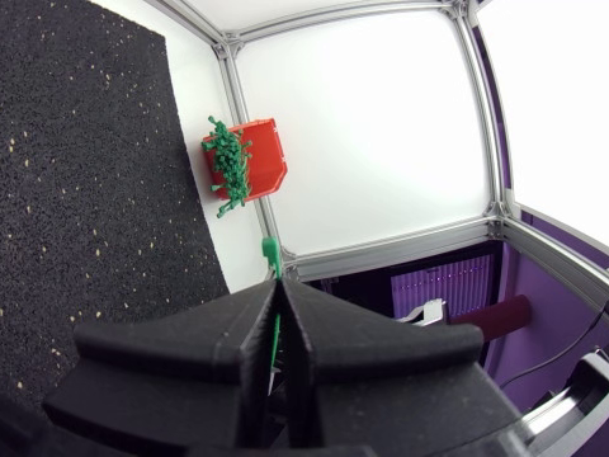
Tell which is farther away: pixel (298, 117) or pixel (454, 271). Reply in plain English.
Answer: Pixel (454, 271) is further.
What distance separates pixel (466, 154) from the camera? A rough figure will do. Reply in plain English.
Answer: The camera is 31 inches from pixel (466, 154).
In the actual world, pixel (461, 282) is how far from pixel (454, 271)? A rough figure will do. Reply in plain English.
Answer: Estimated: 7 inches.
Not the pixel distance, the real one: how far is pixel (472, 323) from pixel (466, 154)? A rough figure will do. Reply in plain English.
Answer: It's about 82 inches.
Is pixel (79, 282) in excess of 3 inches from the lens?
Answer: Yep
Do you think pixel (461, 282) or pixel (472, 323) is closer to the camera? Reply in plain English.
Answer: Pixel (472, 323) is closer to the camera.
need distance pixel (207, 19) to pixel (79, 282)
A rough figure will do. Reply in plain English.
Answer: I get 26 inches.
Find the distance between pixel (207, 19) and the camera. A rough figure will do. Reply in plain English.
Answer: I'd estimate 22 inches.
